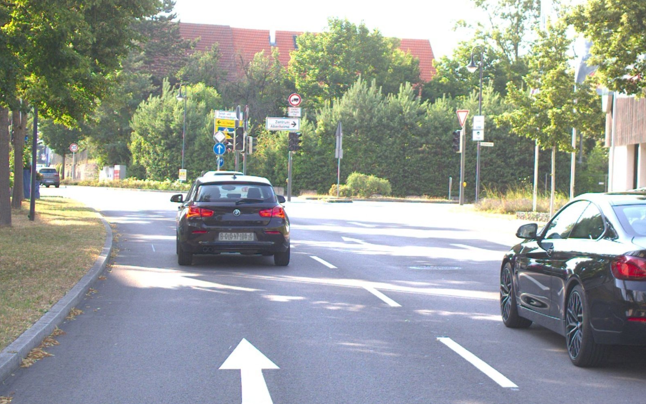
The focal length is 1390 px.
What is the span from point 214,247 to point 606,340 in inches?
459

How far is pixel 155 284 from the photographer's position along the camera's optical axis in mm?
18296

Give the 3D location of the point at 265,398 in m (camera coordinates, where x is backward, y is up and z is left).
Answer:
(-9.44, -1.32, 0.39)

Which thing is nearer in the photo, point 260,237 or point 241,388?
point 241,388

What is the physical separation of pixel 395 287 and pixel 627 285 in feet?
28.9

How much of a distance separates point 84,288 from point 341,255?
939 centimetres

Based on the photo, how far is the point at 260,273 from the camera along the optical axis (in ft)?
67.0

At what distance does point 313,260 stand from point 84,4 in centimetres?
732

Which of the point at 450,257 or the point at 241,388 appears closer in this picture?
the point at 241,388

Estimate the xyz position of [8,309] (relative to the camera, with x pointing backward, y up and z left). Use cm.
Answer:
(-1374, -105, 311)

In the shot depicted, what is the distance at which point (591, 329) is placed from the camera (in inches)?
431

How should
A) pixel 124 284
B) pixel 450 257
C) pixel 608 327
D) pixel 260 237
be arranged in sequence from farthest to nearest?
1. pixel 450 257
2. pixel 260 237
3. pixel 124 284
4. pixel 608 327

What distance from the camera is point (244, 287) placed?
709 inches

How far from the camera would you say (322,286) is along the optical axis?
61.5 feet

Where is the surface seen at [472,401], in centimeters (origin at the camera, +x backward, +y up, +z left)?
(-946, -134, -101)

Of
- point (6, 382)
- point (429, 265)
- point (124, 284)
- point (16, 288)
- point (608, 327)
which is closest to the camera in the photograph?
point (6, 382)

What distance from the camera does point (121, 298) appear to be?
54.2 feet

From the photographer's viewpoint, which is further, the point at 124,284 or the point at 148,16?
the point at 148,16

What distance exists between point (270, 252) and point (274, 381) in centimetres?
1114

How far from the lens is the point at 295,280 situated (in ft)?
63.7

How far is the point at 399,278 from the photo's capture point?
2036cm

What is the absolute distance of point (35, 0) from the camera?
60.1 ft

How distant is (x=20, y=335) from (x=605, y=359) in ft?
16.0
